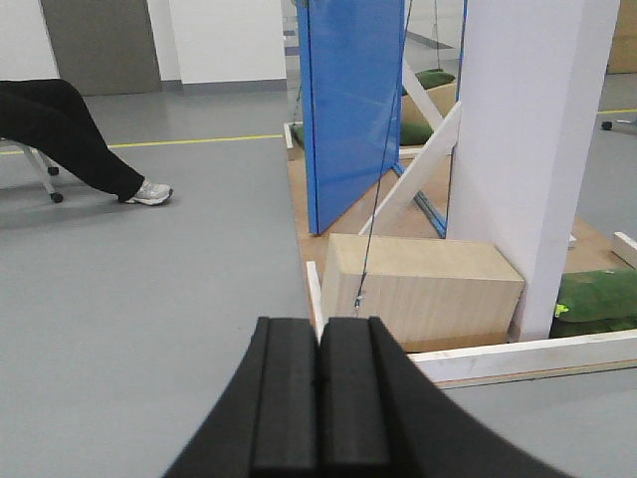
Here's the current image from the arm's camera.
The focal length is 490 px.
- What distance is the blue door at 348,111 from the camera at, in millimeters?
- The blue door at 348,111 is at a depth of 2105 millimeters.
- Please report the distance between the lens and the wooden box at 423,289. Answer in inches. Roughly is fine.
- The range from the camera to the wooden box at 423,289 is 49 inches.
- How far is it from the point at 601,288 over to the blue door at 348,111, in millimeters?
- The segment joining the point at 601,288 and the blue door at 348,111 has a length of 1195 millimeters.
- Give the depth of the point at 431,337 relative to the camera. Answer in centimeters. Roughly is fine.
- In this image, the depth of the point at 431,337 is roughly 131 centimeters.
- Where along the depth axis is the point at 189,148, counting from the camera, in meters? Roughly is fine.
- The z-distance from the camera to the point at 189,148 is 3.20 meters.
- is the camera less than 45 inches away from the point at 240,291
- Nope.
